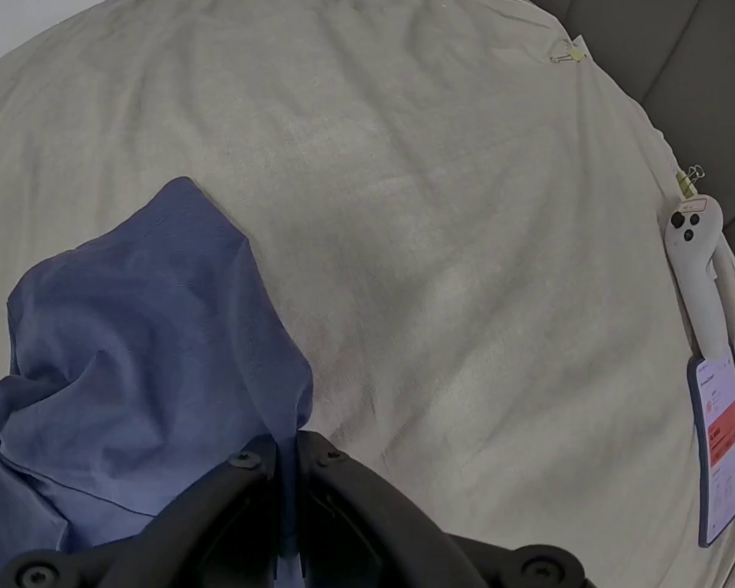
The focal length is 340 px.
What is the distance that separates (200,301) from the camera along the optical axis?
0.500 feet

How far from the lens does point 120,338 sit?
13.8 cm

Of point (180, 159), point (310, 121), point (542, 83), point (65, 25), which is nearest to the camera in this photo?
point (180, 159)

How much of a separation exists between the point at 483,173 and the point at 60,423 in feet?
0.962

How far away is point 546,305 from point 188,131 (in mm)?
266

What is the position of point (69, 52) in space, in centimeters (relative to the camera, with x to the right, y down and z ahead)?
(-40.0, -35.4, 27.6)

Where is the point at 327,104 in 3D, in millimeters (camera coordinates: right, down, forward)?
(-25, -142, 233)

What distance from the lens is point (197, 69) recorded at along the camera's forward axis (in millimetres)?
248

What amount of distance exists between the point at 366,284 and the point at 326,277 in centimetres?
2.1

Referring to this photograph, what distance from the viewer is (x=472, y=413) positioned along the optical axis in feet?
0.528

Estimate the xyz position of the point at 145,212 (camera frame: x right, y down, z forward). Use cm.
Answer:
(-13.1, -5.0, 17.3)

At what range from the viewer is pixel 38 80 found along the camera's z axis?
9.66 inches

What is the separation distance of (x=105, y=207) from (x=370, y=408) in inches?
8.21

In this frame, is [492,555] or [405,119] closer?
[492,555]

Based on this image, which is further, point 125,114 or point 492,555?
point 125,114

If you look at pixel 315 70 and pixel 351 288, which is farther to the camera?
pixel 315 70

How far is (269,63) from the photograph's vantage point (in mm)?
254

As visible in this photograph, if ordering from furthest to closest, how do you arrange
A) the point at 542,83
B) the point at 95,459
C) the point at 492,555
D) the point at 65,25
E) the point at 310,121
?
1. the point at 65,25
2. the point at 542,83
3. the point at 310,121
4. the point at 95,459
5. the point at 492,555

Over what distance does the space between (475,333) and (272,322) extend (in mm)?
103

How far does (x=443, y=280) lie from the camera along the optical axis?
18.5cm

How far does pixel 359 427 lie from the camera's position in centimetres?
15.2

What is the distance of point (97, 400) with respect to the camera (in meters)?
0.125

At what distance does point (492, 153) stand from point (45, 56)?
2.089 ft
